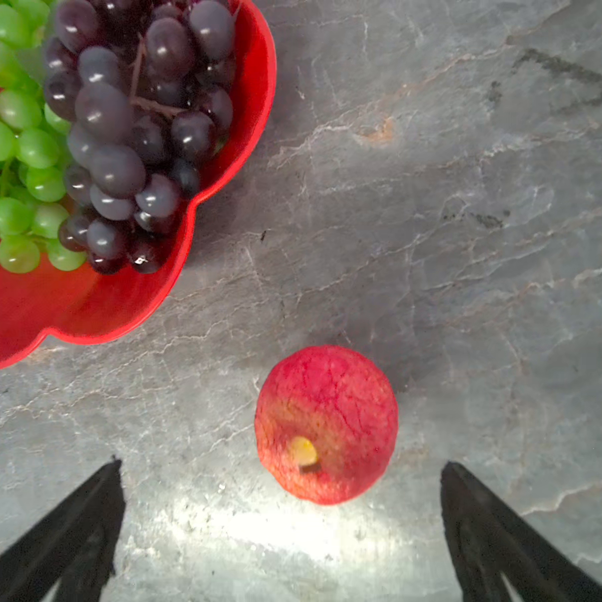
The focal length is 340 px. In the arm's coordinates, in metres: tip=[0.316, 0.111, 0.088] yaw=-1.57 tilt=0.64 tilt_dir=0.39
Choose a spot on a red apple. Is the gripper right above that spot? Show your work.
Red apple: pixel (327, 412)
Going straight down, the gripper lands at: (298, 447)
Offset right in the image ≈ 0.012 m
Offset up in the image ≈ 0.013 m
Image right, in the arm's axes = (cos(yaw), sin(yaw)) = (cos(-1.57), sin(-1.57)) = (0.001, -1.000)
Image up, in the arm's axes = (-sin(yaw), cos(yaw)) = (1.000, 0.001)
Move = offset right * image right + offset up * image up = 0.012 * (0.001, -1.000) + 0.013 * (1.000, 0.001) = (0.013, -0.012) m
New position = tip + move = (0.316, 0.111) + (0.013, -0.012) = (0.329, 0.099) m
Length of the move = sqrt(0.013^2 + (-0.012)^2) = 0.018 m
Lined up (within 0.02 m)? 0.018 < 0.02, so yes
